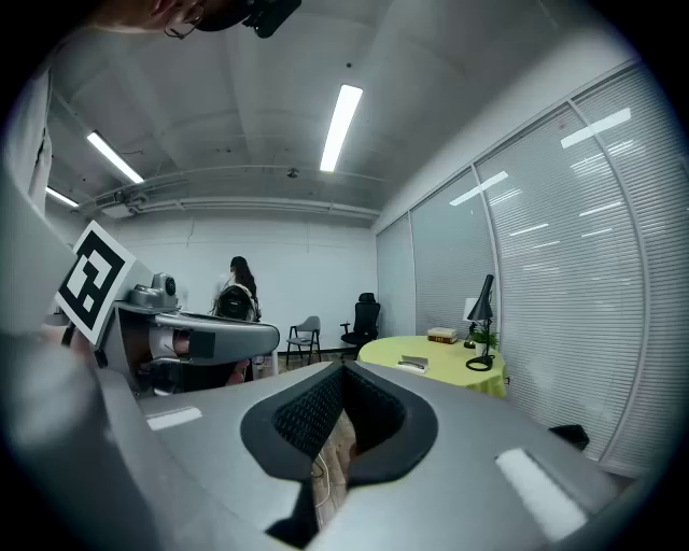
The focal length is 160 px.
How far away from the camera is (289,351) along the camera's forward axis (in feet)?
7.969

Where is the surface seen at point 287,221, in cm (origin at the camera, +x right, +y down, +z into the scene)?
(-113.5, -111.1, 301.3)

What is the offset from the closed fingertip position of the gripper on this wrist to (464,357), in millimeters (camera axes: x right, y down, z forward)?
(761, 458, 725)

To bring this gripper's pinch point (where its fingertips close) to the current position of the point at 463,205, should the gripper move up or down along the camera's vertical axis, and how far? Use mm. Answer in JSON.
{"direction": "up", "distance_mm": 774}

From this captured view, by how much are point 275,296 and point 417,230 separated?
2531 millimetres

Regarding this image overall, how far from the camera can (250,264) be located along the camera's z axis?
8.933 ft

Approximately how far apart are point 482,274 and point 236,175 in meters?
3.932

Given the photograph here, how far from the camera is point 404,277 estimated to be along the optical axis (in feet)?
7.633

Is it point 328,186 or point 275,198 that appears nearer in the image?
point 275,198

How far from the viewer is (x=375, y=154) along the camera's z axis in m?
2.384

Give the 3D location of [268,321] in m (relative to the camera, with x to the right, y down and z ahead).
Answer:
(-1.360, 0.778, 2.666)

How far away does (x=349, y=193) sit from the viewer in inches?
123.44

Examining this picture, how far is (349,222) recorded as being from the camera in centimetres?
332.3

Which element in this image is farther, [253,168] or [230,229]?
[230,229]

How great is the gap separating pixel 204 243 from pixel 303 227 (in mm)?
1994

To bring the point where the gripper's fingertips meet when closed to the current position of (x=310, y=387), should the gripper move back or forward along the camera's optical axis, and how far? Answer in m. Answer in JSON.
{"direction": "back", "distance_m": 0.034}

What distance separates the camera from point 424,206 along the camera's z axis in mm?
1882

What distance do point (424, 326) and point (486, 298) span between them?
1239 mm

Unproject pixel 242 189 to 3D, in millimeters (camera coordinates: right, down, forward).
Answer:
(-2009, -1713, 2644)

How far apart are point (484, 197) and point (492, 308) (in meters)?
0.971

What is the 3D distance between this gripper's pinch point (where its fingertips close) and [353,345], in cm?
314.9

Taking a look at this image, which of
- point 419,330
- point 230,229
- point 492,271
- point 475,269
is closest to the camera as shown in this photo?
point 492,271

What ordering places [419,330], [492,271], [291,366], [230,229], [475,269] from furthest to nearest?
[230,229], [291,366], [419,330], [475,269], [492,271]

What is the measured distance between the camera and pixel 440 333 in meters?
1.224

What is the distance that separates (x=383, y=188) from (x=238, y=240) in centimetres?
293.5

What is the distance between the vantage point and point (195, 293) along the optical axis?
2346mm
